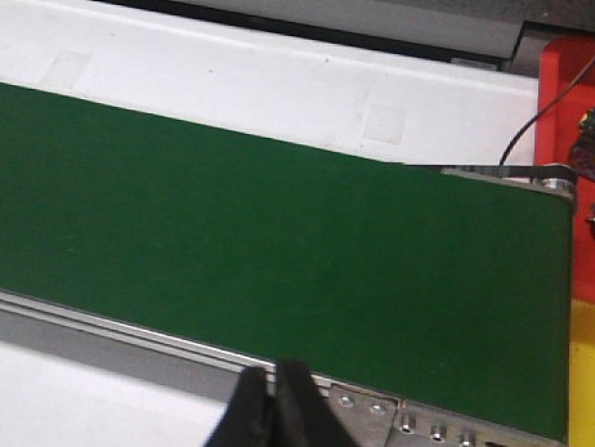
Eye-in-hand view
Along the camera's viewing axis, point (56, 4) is 612 millimeters out.
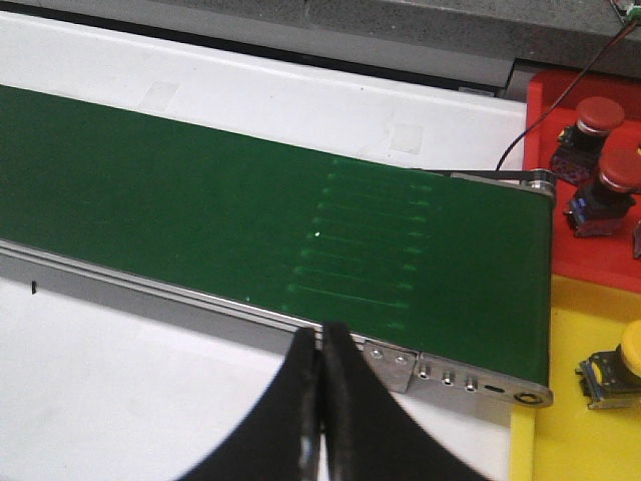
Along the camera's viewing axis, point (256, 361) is 374 millimeters out.
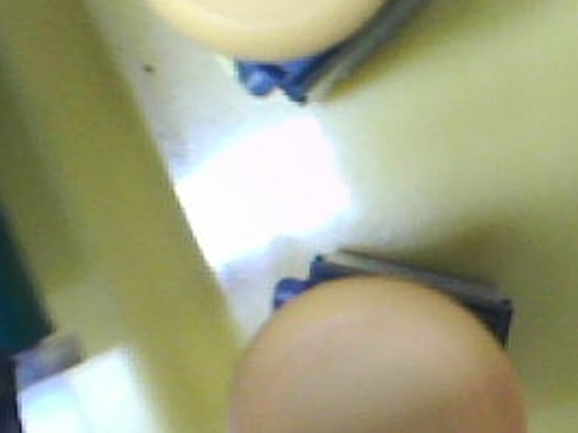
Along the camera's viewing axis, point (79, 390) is 194 millimeters out.
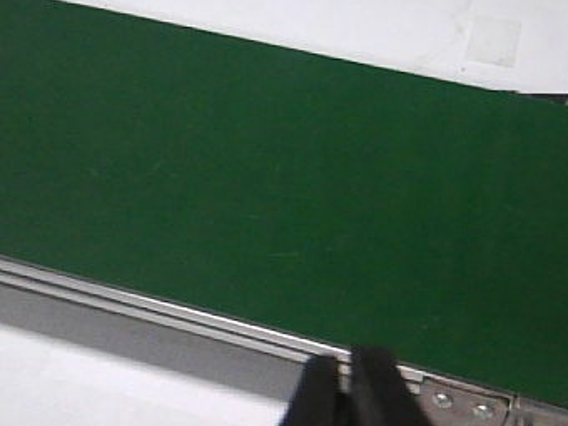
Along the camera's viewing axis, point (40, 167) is 376 millimeters out.
